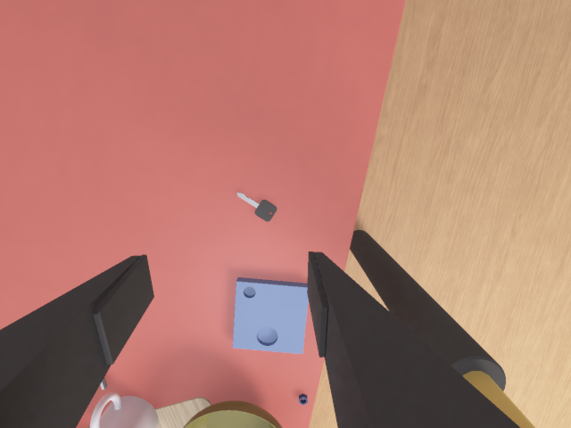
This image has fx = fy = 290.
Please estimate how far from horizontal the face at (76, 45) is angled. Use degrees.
0 degrees.
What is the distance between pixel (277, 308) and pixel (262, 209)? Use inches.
5.5 in.
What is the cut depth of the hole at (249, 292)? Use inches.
0.3 in.
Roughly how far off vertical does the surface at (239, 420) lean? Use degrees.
90 degrees.
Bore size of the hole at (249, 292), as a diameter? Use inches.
0.7 in.
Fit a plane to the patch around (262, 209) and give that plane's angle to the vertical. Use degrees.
89 degrees.
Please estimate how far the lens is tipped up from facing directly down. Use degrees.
11 degrees.
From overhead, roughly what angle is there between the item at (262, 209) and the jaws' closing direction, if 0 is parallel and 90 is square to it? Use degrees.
33 degrees.
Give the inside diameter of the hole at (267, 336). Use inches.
1.2 in.
